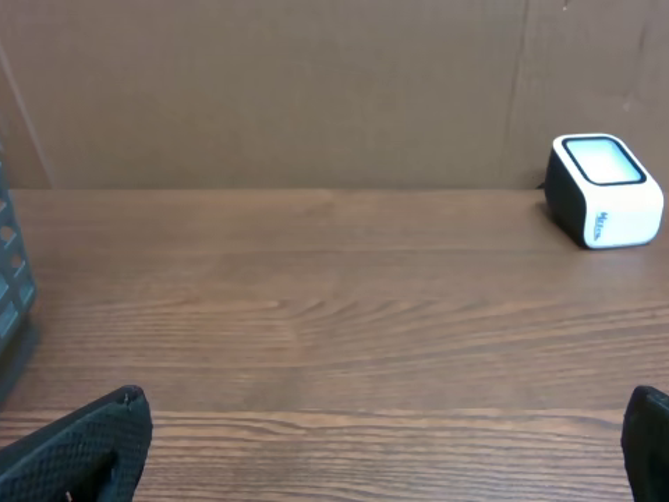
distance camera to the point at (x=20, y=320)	35 cm
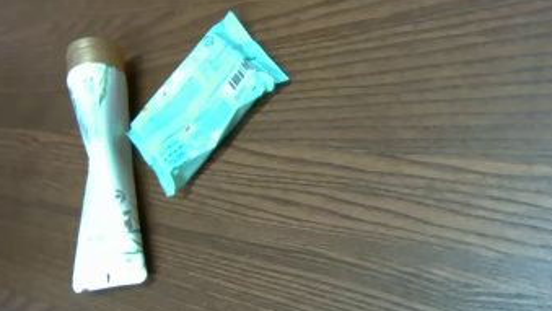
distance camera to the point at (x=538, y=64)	30 cm
